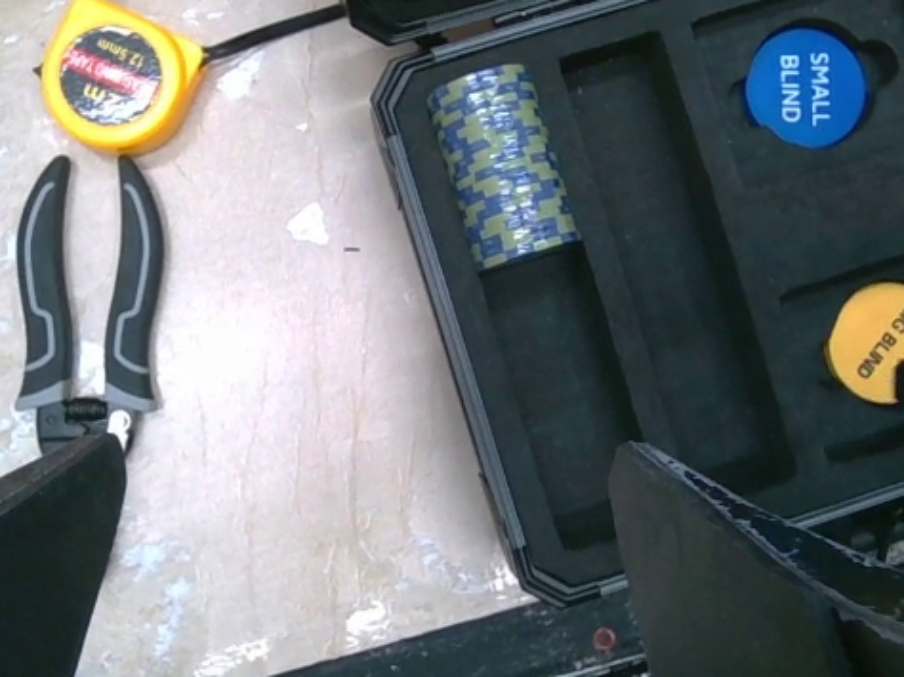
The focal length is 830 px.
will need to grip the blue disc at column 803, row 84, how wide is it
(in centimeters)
4.8
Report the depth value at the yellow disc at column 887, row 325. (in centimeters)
32.3
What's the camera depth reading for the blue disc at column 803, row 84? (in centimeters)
32.4
